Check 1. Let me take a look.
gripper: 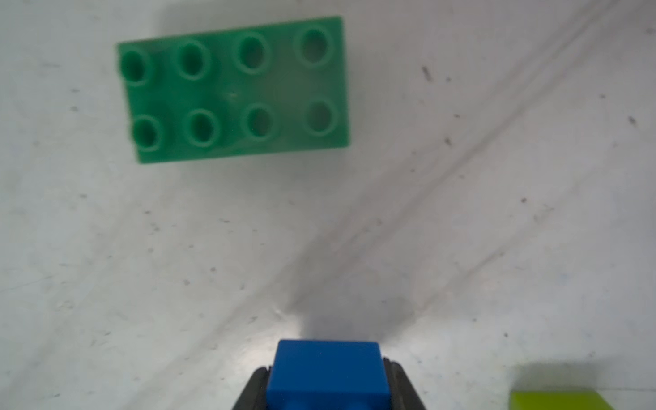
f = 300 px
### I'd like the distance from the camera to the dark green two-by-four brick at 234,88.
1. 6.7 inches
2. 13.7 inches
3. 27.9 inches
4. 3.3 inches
4.

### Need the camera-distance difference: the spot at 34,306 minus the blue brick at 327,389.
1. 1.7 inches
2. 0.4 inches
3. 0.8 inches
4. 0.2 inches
1.

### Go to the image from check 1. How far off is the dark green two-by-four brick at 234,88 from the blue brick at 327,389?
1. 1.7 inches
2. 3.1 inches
2.

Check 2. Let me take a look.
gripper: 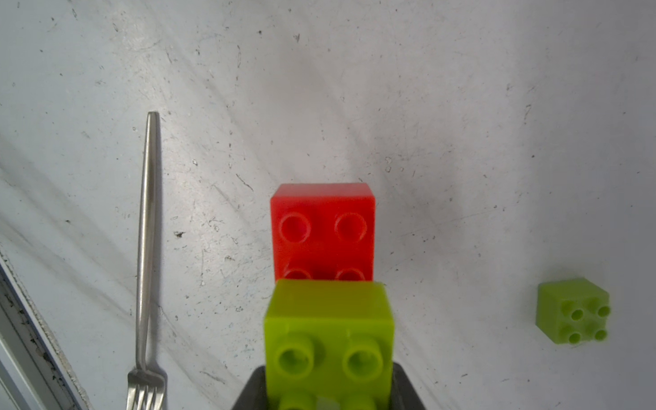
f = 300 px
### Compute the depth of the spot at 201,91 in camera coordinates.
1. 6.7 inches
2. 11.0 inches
1.

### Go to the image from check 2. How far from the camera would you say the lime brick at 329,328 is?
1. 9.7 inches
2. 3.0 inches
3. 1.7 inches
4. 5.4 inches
2.

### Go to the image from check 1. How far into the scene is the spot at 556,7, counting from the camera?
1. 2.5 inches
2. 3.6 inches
2.

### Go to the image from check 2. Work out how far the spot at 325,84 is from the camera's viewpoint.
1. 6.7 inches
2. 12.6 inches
1.

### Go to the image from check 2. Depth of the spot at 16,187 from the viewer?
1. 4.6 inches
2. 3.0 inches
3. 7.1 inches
3.

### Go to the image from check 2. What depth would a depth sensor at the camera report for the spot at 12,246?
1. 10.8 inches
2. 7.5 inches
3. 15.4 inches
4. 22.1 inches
2.

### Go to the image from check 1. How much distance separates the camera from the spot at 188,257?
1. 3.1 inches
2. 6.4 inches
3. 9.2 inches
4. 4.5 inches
4.

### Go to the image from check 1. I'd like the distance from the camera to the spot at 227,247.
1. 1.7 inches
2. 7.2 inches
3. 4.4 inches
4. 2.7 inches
3.

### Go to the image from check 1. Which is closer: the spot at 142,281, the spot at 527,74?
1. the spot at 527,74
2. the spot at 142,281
1.

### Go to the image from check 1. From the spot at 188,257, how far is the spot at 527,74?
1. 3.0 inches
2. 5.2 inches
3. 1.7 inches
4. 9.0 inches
2.

